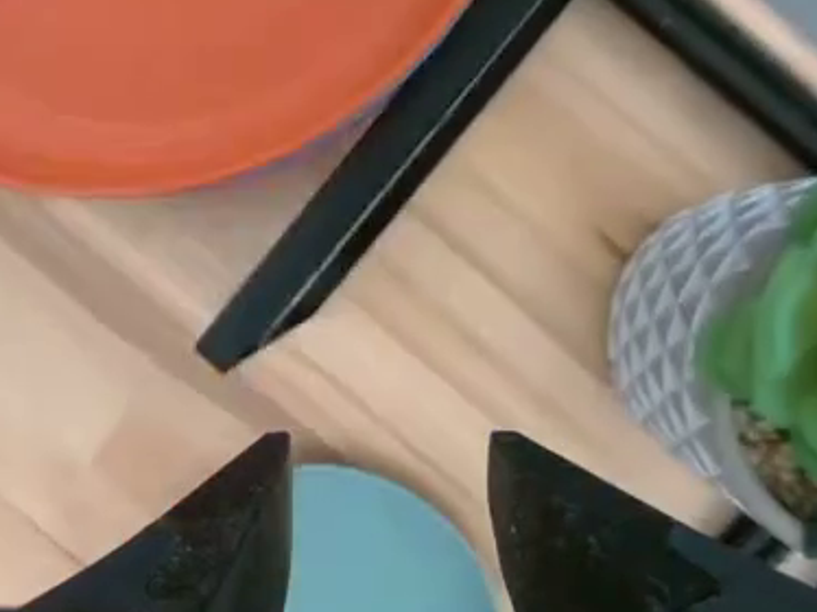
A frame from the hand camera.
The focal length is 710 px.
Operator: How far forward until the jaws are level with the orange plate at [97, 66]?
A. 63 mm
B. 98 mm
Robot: B. 98 mm
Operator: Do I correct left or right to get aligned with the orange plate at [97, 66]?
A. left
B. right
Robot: A. left
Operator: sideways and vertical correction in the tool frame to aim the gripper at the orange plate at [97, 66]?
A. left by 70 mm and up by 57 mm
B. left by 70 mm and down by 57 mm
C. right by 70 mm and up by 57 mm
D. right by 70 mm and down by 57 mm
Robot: A. left by 70 mm and up by 57 mm
